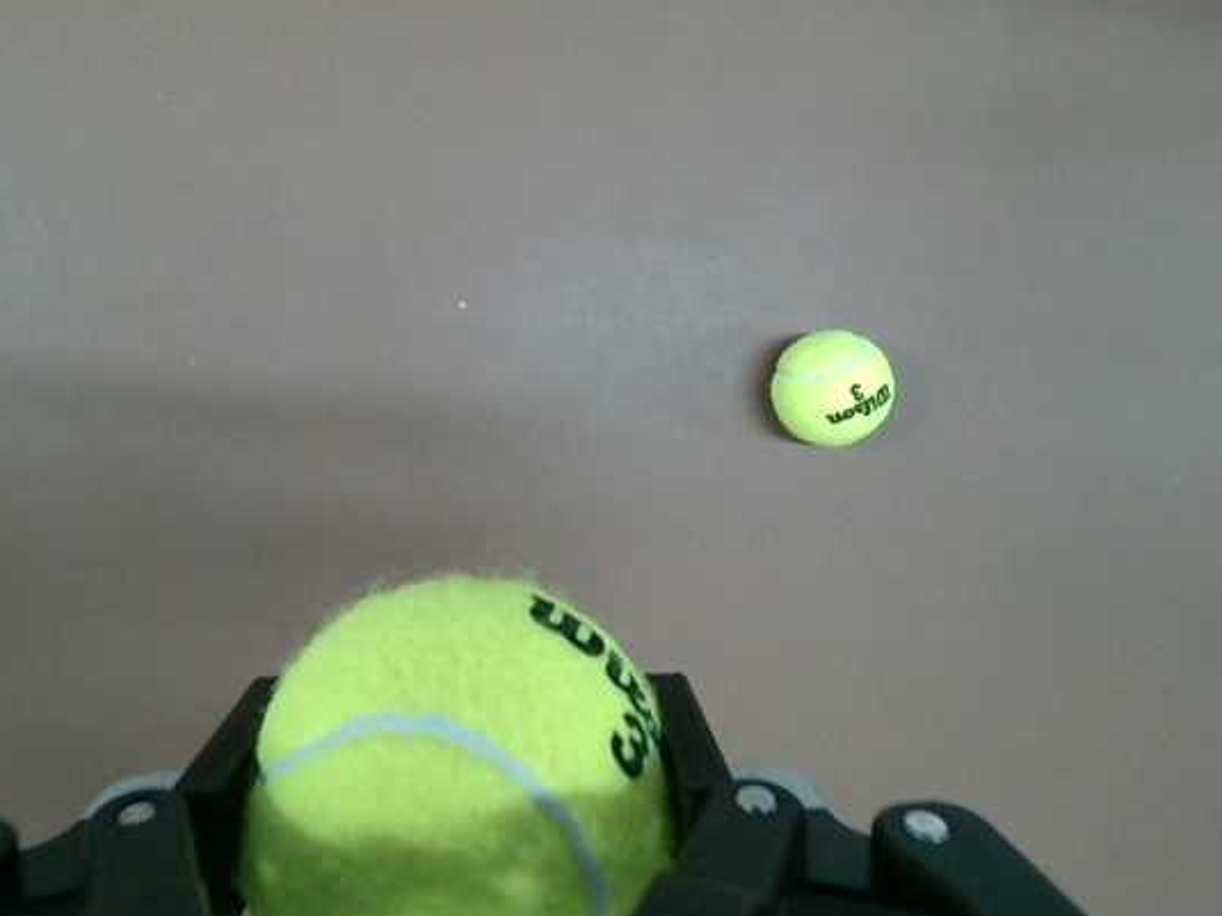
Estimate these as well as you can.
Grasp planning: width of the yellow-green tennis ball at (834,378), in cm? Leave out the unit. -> 6.8
